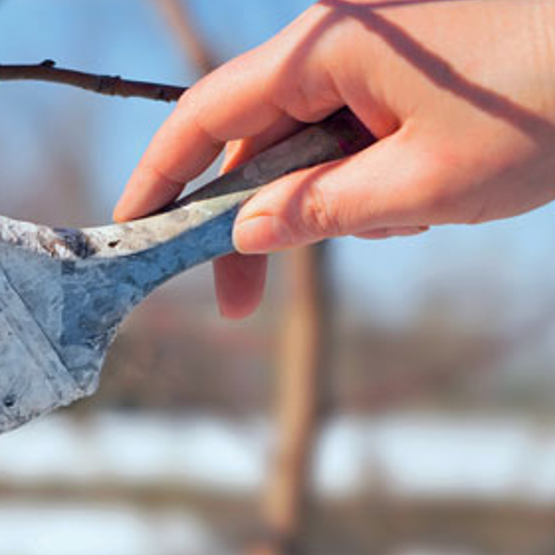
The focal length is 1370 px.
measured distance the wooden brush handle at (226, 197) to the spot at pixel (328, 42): 2.1 inches.
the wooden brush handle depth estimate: 16.2 inches.
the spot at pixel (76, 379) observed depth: 15.4 inches.
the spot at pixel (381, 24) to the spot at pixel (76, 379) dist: 5.3 inches.
